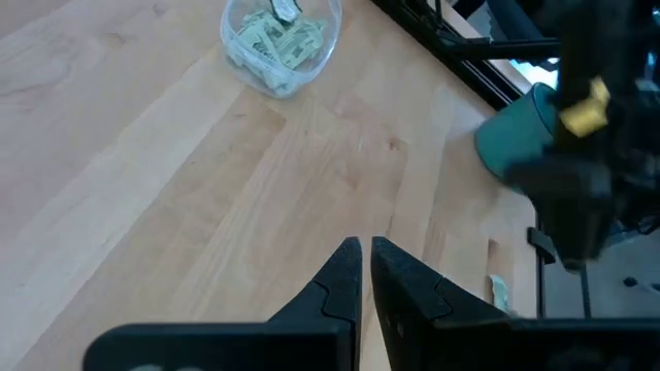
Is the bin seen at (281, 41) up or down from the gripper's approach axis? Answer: Up.
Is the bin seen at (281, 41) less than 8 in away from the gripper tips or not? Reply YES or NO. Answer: NO.
